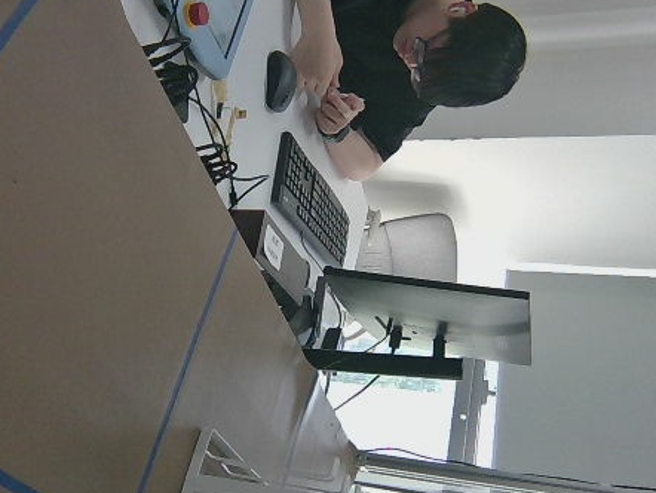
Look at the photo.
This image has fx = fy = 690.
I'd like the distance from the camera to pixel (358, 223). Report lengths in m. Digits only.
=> 1.80
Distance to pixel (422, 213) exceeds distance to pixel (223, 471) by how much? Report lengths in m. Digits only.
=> 1.93
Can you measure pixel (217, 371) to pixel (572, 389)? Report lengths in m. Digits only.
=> 2.13
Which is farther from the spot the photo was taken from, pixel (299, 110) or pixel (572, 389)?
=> pixel (572, 389)
